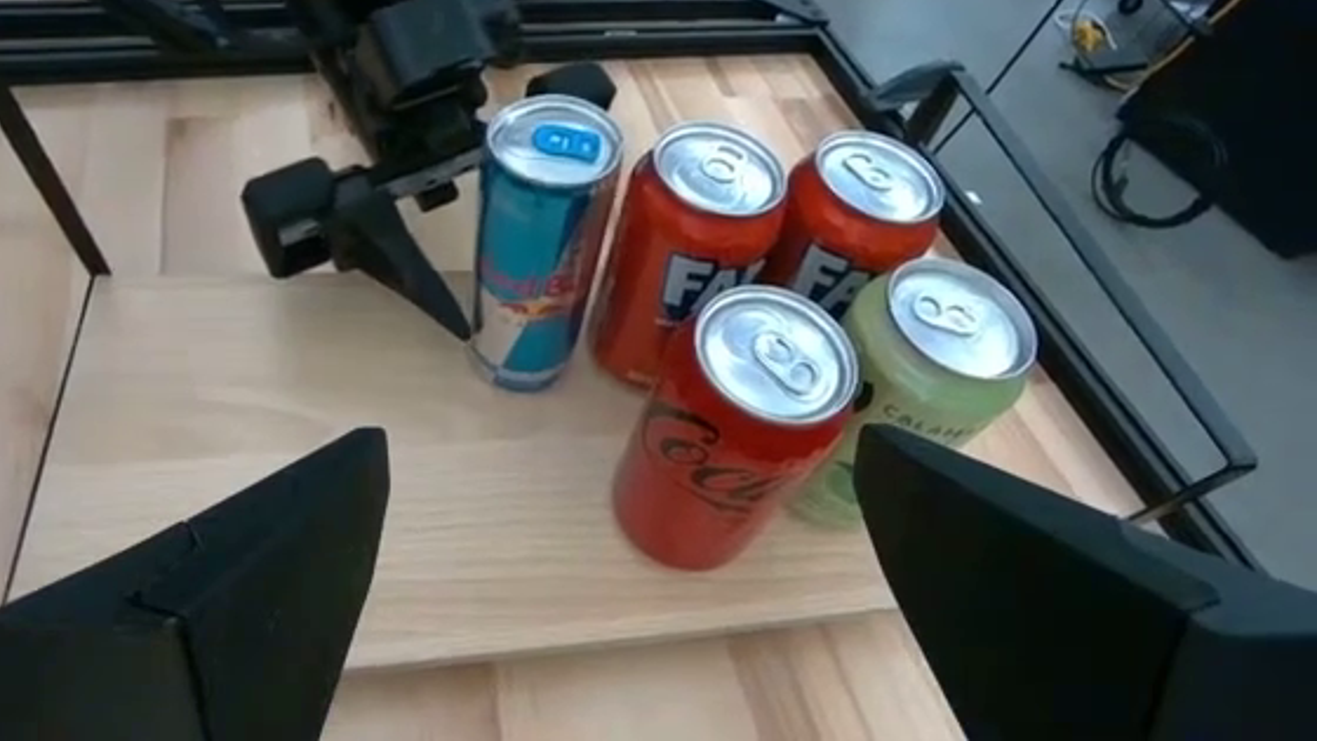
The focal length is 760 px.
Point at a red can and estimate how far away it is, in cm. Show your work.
Location: (749, 401)
Edges: (652, 390), (812, 470)
Span in pixels = √((812 - 652)² + (470 - 390)²) = 179 px
Real span ≈ 5.9 cm
Distance = focal length · real span / span in pixels = 760 · 5.9 / 179 = 25.1 cm
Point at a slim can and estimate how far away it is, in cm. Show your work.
Location: (551, 163)
Edges: (478, 231), (598, 254)
Span in pixels = √((598 - 478)² + (254 - 231)²) = 122 px
Real span ≈ 4.8 cm
Distance = focal length · real span / span in pixels = 760 · 4.8 / 122 = 29.9 cm
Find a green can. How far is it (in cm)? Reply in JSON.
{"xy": [937, 325], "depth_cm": 26.6}
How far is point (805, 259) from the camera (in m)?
0.322
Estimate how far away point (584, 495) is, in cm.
34.2
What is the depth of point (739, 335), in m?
0.253
